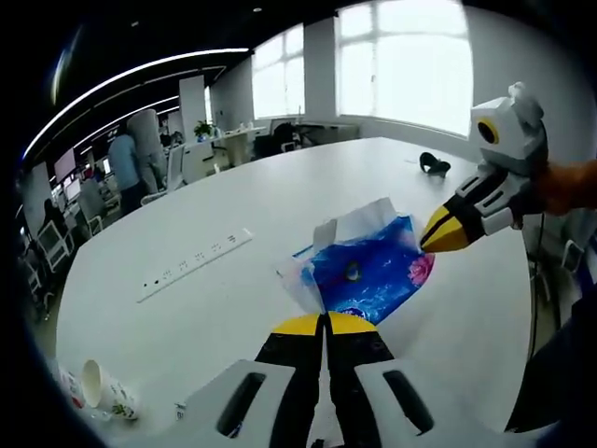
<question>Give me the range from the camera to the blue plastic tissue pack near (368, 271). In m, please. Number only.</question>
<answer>0.166</answer>
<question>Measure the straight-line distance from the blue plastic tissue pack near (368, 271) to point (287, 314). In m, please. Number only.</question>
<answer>0.148</answer>
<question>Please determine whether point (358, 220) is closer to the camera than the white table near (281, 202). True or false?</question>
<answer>true</answer>
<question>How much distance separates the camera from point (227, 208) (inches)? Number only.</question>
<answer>20.5</answer>
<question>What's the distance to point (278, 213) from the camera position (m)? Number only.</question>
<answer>0.486</answer>
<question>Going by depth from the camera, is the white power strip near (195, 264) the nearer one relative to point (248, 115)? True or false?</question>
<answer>true</answer>
